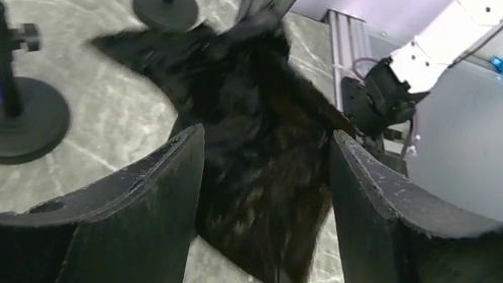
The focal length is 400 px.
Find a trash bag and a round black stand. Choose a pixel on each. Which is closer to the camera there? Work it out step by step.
Trash bag: at (287, 184), depth ≈ 15.5 cm
Round black stand: at (176, 16), depth ≈ 66.1 cm
Compare the depths: 15.5 < 66.1
Closer: trash bag
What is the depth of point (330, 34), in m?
0.82
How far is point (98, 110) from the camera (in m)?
0.52
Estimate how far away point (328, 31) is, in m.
0.82
